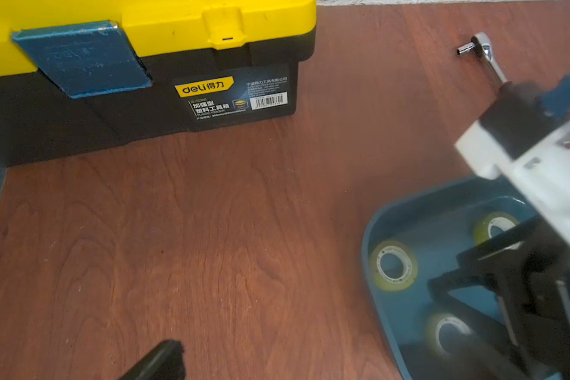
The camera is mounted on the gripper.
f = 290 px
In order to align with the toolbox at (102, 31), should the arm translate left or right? left
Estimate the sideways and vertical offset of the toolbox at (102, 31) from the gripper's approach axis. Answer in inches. left: 6.0 and up: 3.3
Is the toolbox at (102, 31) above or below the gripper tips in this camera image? above
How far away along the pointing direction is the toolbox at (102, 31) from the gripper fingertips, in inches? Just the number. 6.4
